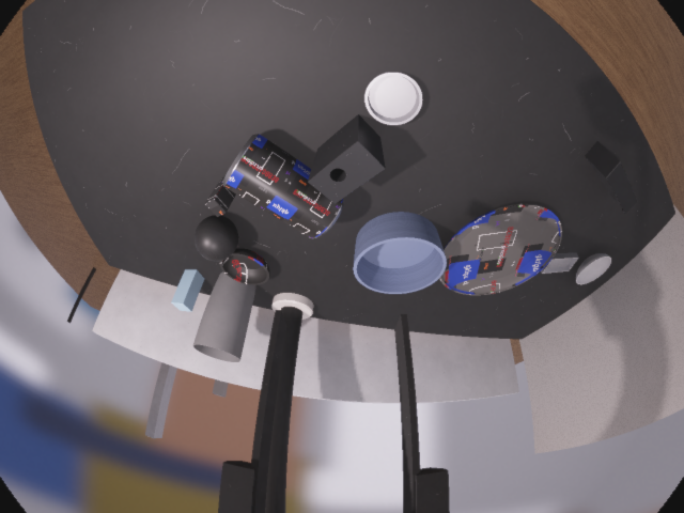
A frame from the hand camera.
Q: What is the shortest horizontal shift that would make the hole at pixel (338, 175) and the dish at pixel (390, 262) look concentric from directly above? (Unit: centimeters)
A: 17.7
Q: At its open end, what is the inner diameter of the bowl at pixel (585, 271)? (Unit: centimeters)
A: 9.6
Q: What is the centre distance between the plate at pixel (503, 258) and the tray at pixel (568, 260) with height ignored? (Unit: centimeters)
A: 16.9
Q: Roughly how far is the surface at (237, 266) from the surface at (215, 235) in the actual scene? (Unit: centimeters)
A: 13.9
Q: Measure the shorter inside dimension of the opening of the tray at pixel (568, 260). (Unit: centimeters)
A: 4.1
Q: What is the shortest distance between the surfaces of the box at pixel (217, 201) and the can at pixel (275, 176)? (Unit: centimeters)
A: 1.8
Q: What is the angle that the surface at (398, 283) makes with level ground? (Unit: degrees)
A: 88
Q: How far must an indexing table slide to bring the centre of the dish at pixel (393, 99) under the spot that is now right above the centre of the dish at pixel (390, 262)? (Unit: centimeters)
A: 21.6
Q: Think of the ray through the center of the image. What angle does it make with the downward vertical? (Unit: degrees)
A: 51
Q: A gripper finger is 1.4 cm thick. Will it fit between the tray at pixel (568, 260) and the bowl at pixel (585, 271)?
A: Yes.
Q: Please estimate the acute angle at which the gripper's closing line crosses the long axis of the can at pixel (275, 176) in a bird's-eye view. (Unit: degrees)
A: 40
